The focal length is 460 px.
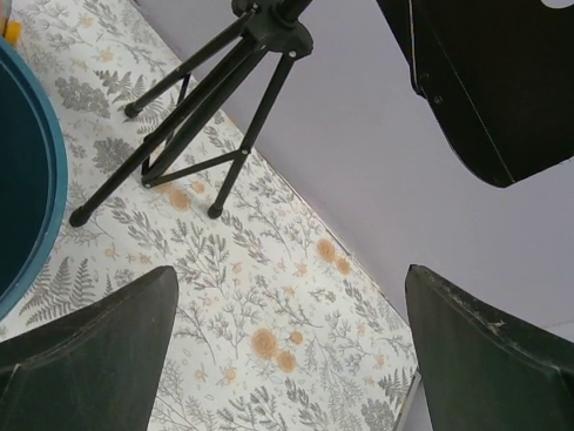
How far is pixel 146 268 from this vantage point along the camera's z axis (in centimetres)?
55.9

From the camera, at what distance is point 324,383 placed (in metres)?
0.646

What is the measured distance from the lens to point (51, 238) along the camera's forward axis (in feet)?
0.800

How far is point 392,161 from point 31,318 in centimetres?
49.5

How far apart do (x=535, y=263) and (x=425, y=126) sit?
10.03 inches

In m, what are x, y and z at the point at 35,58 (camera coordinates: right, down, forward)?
(-0.317, -0.198, 0.583)

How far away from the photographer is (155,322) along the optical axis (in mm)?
127

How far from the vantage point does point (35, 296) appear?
47.6cm

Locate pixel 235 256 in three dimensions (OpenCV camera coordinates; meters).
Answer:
(-0.072, 0.057, 0.643)

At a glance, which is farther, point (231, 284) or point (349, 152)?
point (349, 152)

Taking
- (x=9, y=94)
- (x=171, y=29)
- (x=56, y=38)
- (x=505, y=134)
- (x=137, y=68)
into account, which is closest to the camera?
(x=505, y=134)

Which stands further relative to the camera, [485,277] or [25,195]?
[485,277]

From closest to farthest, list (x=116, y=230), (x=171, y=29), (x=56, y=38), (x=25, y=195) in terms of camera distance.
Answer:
1. (x=25, y=195)
2. (x=116, y=230)
3. (x=56, y=38)
4. (x=171, y=29)

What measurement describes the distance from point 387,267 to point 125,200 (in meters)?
0.439

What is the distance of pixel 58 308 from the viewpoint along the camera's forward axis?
48.4cm

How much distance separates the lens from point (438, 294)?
0.119 metres

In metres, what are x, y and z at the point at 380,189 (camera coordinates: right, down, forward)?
(0.144, -0.039, 0.704)

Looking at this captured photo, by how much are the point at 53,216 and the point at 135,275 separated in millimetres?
312

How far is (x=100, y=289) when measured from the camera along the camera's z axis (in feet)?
1.697

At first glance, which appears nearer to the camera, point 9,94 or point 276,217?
point 9,94

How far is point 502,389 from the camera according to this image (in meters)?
0.081

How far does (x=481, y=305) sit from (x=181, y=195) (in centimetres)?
55.8

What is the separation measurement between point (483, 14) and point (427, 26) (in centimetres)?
2.7
